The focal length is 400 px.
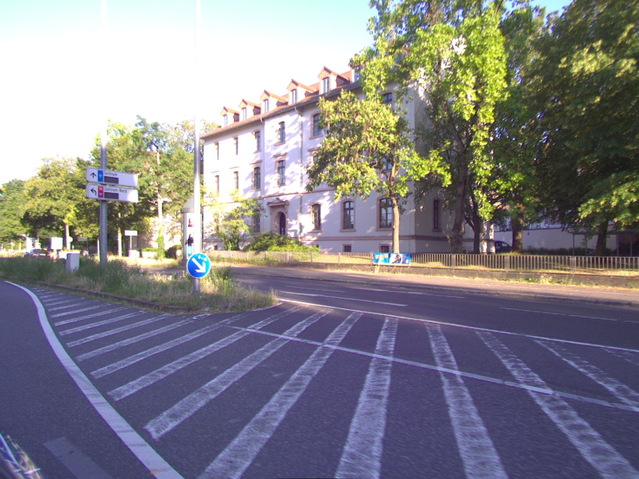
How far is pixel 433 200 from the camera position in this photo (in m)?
30.1

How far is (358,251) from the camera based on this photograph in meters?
30.9

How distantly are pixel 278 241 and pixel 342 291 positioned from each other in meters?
16.2

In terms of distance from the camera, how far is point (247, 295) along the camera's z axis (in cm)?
916

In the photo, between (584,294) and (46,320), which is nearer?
(46,320)

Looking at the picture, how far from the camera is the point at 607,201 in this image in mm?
15035

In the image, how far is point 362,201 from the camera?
26.9 metres

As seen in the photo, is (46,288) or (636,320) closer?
(636,320)

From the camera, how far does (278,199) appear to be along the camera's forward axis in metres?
36.4

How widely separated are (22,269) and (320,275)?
541 inches

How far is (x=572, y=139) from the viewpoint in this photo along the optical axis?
20.2 m

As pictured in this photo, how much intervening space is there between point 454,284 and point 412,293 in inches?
133

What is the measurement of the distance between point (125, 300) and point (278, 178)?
27.9 metres

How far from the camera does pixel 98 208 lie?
39.0 meters

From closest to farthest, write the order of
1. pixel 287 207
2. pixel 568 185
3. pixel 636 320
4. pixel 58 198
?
pixel 636 320, pixel 568 185, pixel 287 207, pixel 58 198

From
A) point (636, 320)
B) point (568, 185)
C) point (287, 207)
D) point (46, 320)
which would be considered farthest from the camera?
point (287, 207)

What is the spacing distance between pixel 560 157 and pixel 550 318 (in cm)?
1570

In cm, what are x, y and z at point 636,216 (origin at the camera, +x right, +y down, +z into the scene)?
(1149, -82, 1457)

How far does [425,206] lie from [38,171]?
188 feet

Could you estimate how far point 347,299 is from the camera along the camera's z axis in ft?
37.0

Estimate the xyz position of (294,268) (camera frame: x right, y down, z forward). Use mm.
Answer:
(-1762, 1998, 27853)

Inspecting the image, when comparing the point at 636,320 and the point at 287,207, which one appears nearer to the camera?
the point at 636,320

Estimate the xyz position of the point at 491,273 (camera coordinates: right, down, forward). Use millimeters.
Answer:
(7793, 1481, 18162)
